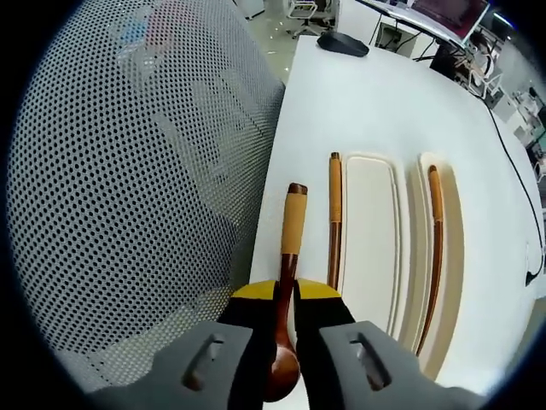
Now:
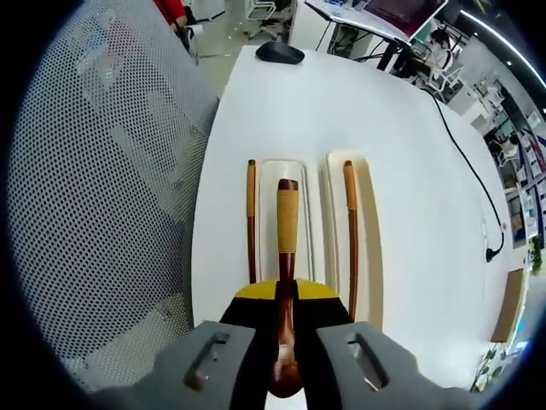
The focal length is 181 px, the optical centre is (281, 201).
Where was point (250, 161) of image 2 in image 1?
[333, 154]
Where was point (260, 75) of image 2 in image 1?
[326, 65]
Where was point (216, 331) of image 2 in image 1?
on the gripper
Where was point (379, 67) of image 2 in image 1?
[431, 69]
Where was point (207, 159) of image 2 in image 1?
[278, 146]
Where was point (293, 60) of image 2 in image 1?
[358, 52]
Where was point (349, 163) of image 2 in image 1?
[434, 168]
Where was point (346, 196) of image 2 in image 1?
[432, 205]
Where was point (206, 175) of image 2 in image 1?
[276, 166]
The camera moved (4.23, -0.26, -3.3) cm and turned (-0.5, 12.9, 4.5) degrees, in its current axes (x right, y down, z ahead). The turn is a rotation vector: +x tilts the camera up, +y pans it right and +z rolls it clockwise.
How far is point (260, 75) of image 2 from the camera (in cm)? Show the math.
Match in image 1: (326, 65)
Lens distortion: too large to triangulate
Estimated depth: about 26.7 cm
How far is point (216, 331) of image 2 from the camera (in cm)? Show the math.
Match in image 1: it moves with the camera, so can't triangulate
Estimated depth: about 5.7 cm
